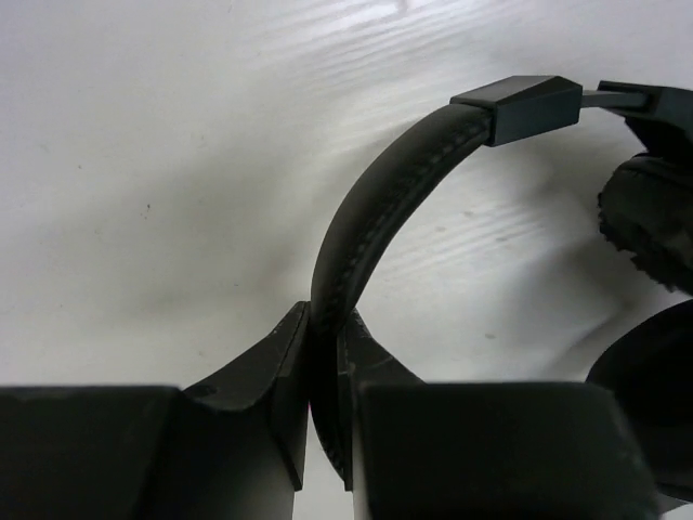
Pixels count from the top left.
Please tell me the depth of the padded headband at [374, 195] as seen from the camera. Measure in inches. 4.4 in
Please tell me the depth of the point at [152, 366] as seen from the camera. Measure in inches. 7.7 in
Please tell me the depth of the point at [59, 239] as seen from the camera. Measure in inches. 6.8 in
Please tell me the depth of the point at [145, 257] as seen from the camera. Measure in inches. 7.0 in
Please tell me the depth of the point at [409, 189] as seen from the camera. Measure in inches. 4.2 in
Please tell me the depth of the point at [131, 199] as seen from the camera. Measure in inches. 6.7 in
